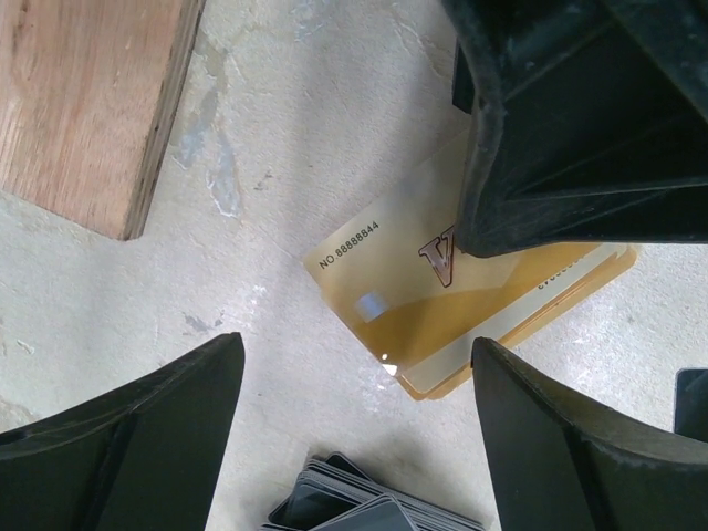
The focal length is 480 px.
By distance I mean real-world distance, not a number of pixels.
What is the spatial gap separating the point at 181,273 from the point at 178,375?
111mm

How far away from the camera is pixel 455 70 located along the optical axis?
0.153m

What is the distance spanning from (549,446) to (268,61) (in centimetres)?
16.2

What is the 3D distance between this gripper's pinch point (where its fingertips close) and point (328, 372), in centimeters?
6.3

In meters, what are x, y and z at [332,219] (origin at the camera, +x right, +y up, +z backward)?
(-0.008, 0.018, -0.190)

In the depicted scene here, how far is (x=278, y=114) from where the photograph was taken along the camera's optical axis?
0.606 feet

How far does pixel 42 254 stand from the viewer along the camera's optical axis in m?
0.222

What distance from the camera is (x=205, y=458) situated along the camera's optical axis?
11.6 cm

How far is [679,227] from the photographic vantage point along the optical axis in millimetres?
94

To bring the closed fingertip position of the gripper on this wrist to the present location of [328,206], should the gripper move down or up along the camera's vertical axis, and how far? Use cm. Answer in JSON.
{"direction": "up", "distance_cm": 4.9}

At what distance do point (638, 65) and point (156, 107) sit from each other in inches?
6.47

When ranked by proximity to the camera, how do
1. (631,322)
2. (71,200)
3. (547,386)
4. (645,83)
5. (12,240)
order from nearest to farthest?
1. (645,83)
2. (547,386)
3. (631,322)
4. (71,200)
5. (12,240)

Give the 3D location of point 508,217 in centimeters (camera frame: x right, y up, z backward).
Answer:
(3.8, 1.2, -11.5)

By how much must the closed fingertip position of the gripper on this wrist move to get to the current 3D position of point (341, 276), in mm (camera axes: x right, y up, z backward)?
(-5, 22, -15)

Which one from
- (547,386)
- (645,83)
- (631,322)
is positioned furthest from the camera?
(631,322)

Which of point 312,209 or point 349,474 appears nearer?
point 312,209

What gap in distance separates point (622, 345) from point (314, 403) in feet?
0.425

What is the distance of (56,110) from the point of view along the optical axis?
0.189 meters

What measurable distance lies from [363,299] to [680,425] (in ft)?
0.451

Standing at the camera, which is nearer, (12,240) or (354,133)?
(354,133)

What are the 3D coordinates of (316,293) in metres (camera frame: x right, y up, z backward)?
(-0.015, -0.012, -0.199)

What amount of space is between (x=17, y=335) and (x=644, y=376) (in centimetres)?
28.2

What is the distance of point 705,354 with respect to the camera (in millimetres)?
172

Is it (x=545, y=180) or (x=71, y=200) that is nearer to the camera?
(x=545, y=180)

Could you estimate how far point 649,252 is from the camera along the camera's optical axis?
6.61 inches

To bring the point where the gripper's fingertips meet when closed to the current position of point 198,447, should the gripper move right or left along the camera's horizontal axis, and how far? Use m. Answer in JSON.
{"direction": "left", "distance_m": 0.037}

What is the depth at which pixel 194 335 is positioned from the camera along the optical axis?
8.49 inches
